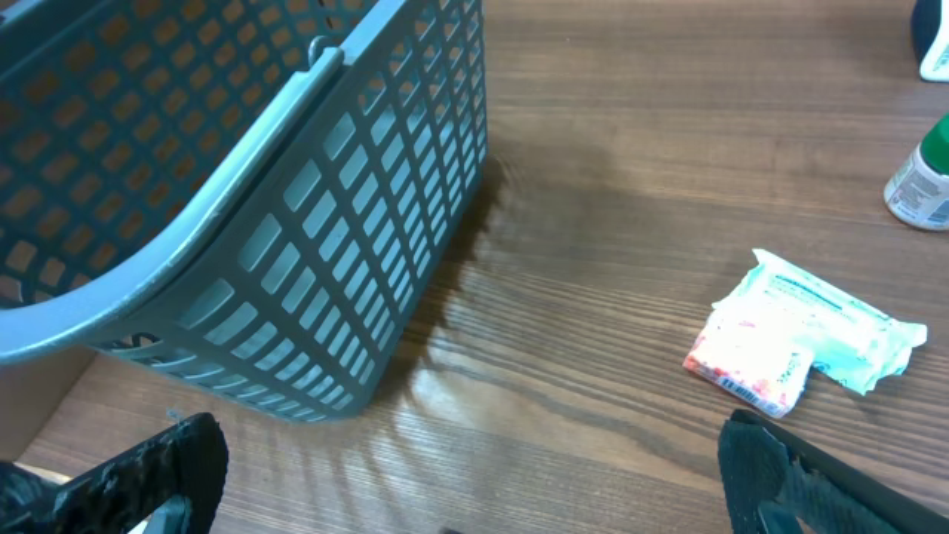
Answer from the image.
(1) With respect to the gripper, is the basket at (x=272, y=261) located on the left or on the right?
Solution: left
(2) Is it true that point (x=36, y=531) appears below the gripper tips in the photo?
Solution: yes
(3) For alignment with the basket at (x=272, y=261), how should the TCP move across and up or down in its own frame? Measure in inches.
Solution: left: 3.8 in, down: 1.0 in
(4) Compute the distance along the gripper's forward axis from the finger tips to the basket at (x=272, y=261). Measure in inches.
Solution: around 5.4 in
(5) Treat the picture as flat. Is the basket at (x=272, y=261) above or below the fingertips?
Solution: above
